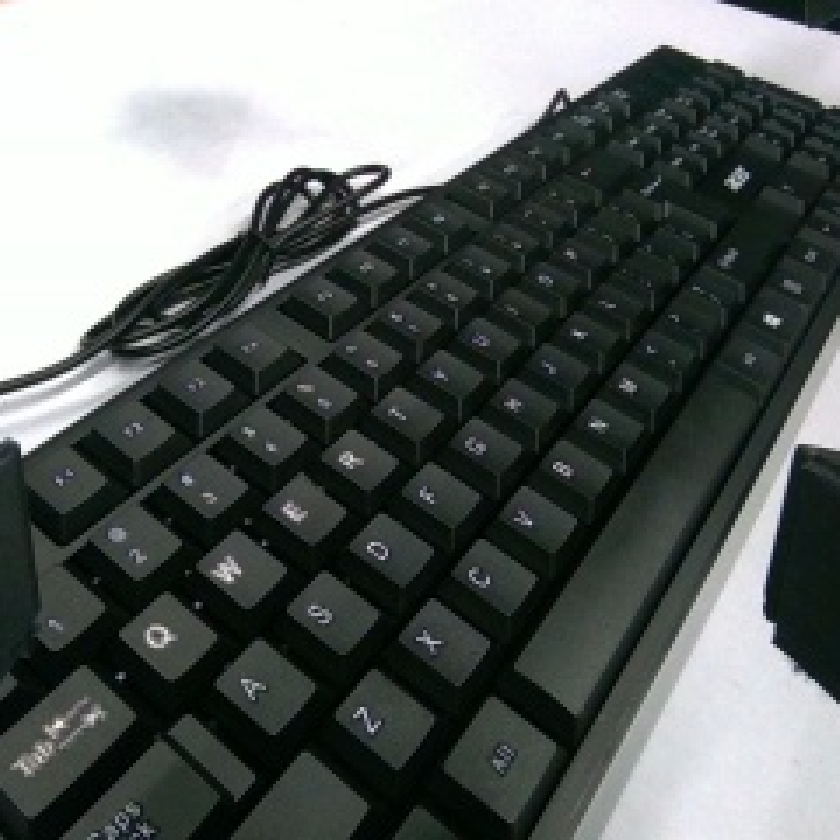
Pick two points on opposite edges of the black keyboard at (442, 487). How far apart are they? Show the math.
Physical size ~ 12.8 cm
Edges: (180, 354), (685, 612)
Size in pixels = sqrt((685 - 180)**2 + (612 - 354)**2) = 567 px
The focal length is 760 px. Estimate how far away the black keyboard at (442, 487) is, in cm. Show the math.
Distance from the camera = focal length * physical size / size in pixels = 760 * 12.8 / 567 = 17.2 cm
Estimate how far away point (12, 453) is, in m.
0.088
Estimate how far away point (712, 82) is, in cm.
35.0
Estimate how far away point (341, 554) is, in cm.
15.4
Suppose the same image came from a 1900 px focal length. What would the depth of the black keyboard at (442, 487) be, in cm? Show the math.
Distance from the camera = focal length * physical size / size in pixels = 1900 * 12.8 / 567 = 42.9 cm
